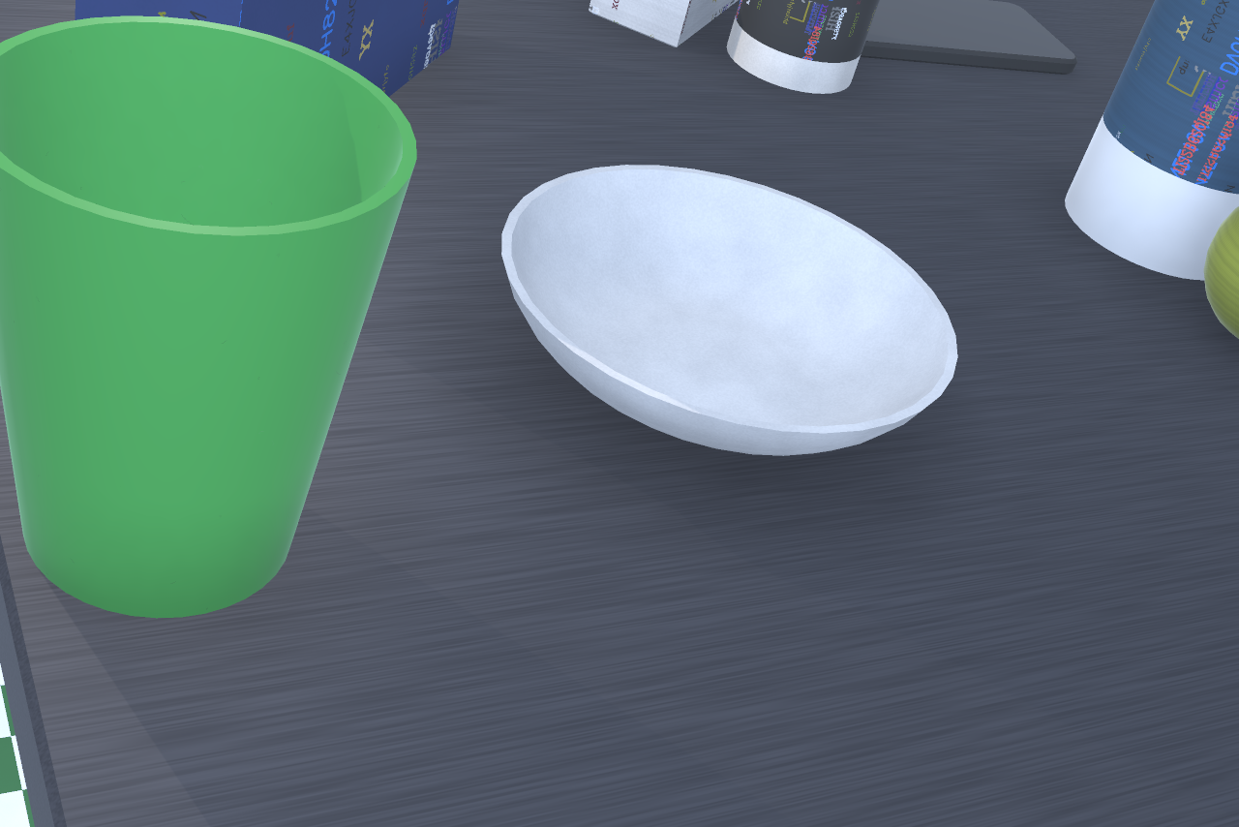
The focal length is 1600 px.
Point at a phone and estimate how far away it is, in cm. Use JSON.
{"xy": [965, 36], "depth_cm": 78.3}
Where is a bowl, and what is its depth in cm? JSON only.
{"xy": [725, 309], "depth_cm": 53.2}
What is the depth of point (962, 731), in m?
0.404
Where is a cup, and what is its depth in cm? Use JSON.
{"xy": [177, 324], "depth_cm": 30.9}
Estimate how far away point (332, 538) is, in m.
0.406
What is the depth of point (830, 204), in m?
0.621
